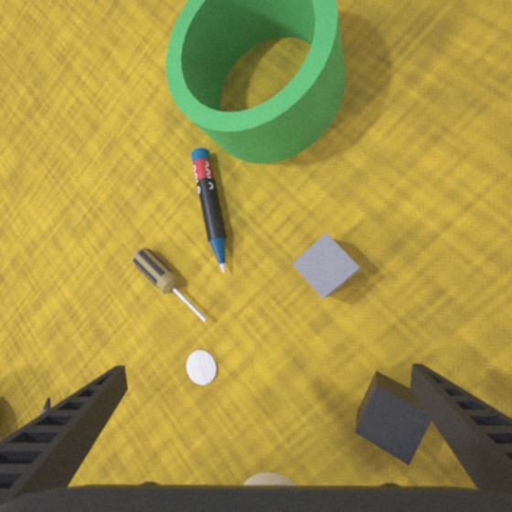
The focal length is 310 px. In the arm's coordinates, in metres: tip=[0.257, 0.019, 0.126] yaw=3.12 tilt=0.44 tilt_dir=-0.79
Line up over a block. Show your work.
Block: at (325, 266)
Going straight down, the gripper lands at: (311, 334)
Offset right in the image: about 0.014 m
Offset up in the image: about 0.039 m
Image right, in the arm's axes = (cos(yaw), sin(yaw)) = (cos(3.12), sin(3.12)) = (-1.000, 0.022)
Image up, in the arm's axes = (-sin(yaw), cos(yaw)) = (-0.022, -1.000)
Move = offset right * image right + offset up * image up = 0.014 * (-1.000, 0.022) + 0.039 * (-0.022, -1.000) = (-0.015, -0.039) m
Goal = tip + move = (0.257, 0.019) + (-0.015, -0.039) = (0.242, -0.020) m
Distance to move = sqrt((-0.015)^2 + (-0.039)^2) = 0.042 m
Lined up before the move (within 0.02 m)? 0.042 >= 0.02, so no
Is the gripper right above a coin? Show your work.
Coin: at (201, 367)
Going straight down, the gripper lands at: (311, 334)
Offset right in the image: about -0.074 m
Offset up in the image: about -0.025 m
Image right, in the arm's axes = (cos(yaw), sin(yaw)) = (cos(3.12), sin(3.12)) = (-1.000, 0.022)
Image up, in the arm's axes = (-sin(yaw), cos(yaw)) = (-0.022, -1.000)
Move = offset right * image right + offset up * image up = -0.074 * (-1.000, 0.022) + (-0.025) * (-0.022, -1.000) = (0.075, 0.023) m
Goal = tip + move = (0.257, 0.019) + (0.075, 0.023) = (0.332, 0.042) m
Distance to move = sqrt(0.075^2 + 0.023^2) = 0.078 m
Lined up (within 0.02 m)? 0.078 >= 0.02, so no
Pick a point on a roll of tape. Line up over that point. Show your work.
Roll of tape: at (225, 41)
Going straight down, the gripper lands at: (311, 334)
Offset right in the image: about -0.046 m
Offset up in the image: about 0.187 m
Image right, in the arm's axes = (cos(yaw), sin(yaw)) = (cos(3.12), sin(3.12)) = (-1.000, 0.022)
Image up, in the arm's axes = (-sin(yaw), cos(yaw)) = (-0.022, -1.000)
Move = offset right * image right + offset up * image up = -0.046 * (-1.000, 0.022) + 0.187 * (-0.022, -1.000) = (0.042, -0.188) m
Goal = tip + move = (0.257, 0.019) + (0.042, -0.188) = (0.299, -0.169) m
Distance to move = sqrt(0.042^2 + (-0.188)^2) = 0.193 m
Lined up before the move (within 0.02 m)? 0.193 >= 0.02, so no
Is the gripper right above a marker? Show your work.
Marker: at (209, 203)
Going straight down, the gripper lands at: (311, 334)
Offset right in the image: about -0.062 m
Offset up in the image: about 0.084 m
Image right, in the arm's axes = (cos(yaw), sin(yaw)) = (cos(3.12), sin(3.12)) = (-1.000, 0.022)
Image up, in the arm's axes = (-sin(yaw), cos(yaw)) = (-0.022, -1.000)
Move = offset right * image right + offset up * image up = -0.062 * (-1.000, 0.022) + 0.084 * (-0.022, -1.000) = (0.060, -0.085) m
Goal = tip + move = (0.257, 0.019) + (0.060, -0.085) = (0.317, -0.066) m
Distance to move = sqrt(0.060^2 + (-0.085)^2) = 0.104 m
Lined up (within 0.02 m)? 0.104 >= 0.02, so no
